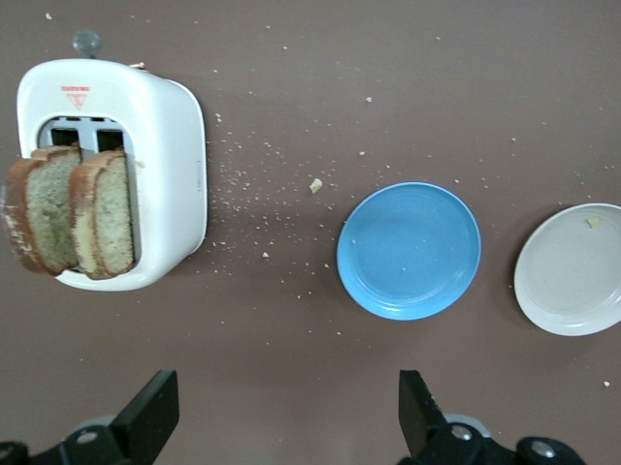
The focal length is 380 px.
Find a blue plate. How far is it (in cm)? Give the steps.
Location: (408, 252)
Edge pixels: (338, 250), (480, 250)
Size in pixels = 480 - 338 = 142 px
Real size ≈ 19.6 cm
Depth = focal length · real size / size in pixels = 380 · 19.6 / 142 = 52.5 cm
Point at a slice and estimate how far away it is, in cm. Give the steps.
Location: (98, 183)
Edge pixels: (95, 155), (105, 278)
Size in pixels = √((105 - 95)² + (278 - 155)²) = 123 px
Real size ≈ 10.3 cm
Depth = focal length · real size / size in pixels = 380 · 10.3 / 123 = 31.8 cm
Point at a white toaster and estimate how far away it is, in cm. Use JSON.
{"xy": [107, 106], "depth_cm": 33.2}
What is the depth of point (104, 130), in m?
0.343
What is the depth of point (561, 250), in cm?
53.4
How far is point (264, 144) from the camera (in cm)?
50.0
